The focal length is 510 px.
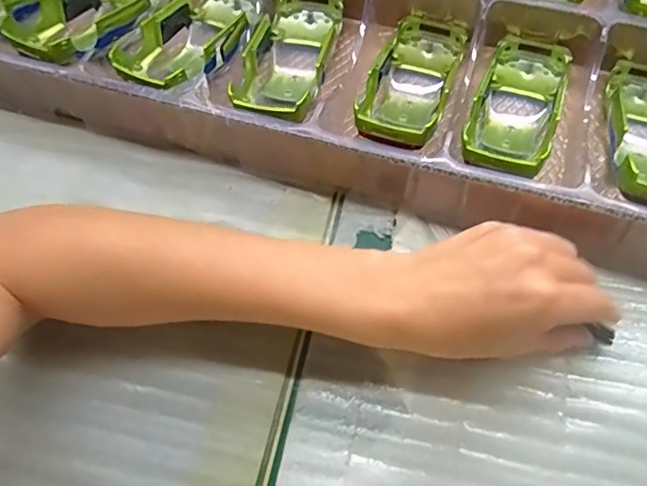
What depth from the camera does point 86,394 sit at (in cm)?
30.0

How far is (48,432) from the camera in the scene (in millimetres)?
290

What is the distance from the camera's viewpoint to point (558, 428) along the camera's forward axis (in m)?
0.263

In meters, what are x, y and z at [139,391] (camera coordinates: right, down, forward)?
(-0.101, 0.082, 0.301)

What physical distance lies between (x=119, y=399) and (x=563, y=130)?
32.9 centimetres

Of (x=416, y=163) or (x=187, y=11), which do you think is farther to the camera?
(x=187, y=11)

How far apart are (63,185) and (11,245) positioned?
0.107 metres

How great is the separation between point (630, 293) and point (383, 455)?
17.1 cm

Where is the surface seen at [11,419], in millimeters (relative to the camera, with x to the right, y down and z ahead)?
(-166, 93, 295)

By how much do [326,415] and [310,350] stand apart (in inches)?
1.45

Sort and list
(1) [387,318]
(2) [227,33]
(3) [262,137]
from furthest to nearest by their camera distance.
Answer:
(2) [227,33] > (3) [262,137] > (1) [387,318]

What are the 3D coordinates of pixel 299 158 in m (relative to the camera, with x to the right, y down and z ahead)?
(-0.014, -0.055, 0.325)

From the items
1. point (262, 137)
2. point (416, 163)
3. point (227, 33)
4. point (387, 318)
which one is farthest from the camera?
point (227, 33)

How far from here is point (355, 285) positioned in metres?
0.257

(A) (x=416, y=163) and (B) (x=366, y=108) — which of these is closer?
(A) (x=416, y=163)

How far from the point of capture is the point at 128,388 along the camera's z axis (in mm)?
301

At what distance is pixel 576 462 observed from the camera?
0.839ft

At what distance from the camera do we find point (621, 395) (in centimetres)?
26.6

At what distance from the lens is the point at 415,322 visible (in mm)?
246

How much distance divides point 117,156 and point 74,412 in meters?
0.166

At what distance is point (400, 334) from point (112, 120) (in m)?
0.250

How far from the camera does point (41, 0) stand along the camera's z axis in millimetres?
388

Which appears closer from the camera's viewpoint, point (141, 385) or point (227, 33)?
point (141, 385)
